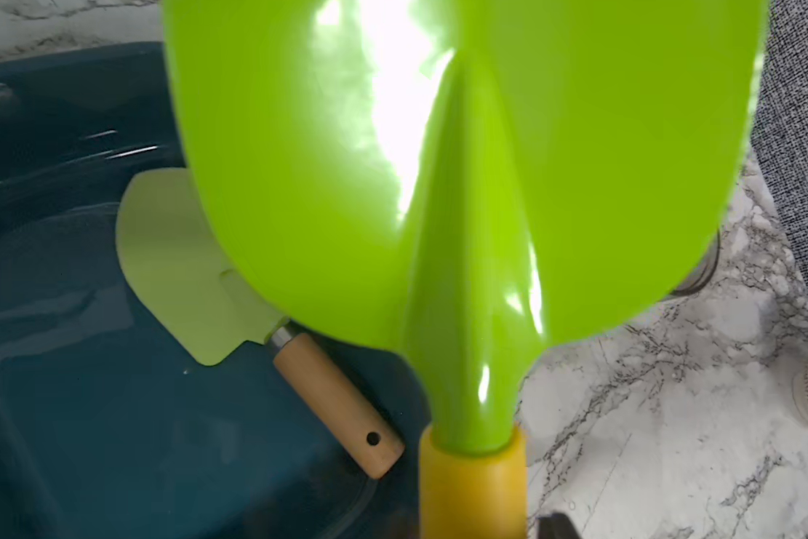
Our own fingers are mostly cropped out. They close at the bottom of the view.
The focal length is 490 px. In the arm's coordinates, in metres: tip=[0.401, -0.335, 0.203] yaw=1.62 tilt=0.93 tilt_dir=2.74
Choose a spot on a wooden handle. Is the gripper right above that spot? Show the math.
Wooden handle: at (349, 417)
Where the gripper would land: (469, 535)
Error right in the image: about 0.022 m, after correcting for the viewing angle (in raw pixels, the point is left of the landing spot)
Error up in the image: about 0.028 m
Image right, in the arm's axes = (cos(yaw), sin(yaw)) = (cos(1.62), sin(1.62)) = (-0.049, 0.999)
Image up, in the arm's axes = (-sin(yaw), cos(yaw)) = (-0.999, -0.049)
Move = error right * image right + error up * image up = 0.022 * (-0.049, 0.999) + 0.028 * (-0.999, -0.049) = (-0.029, 0.021) m
Target = tip + move = (0.401, -0.335) + (-0.029, 0.021) = (0.372, -0.314) m
Length of the move = sqrt((-0.029)^2 + 0.021^2) = 0.036 m
Lined up (within 0.02 m)? 0.036 >= 0.02, so no
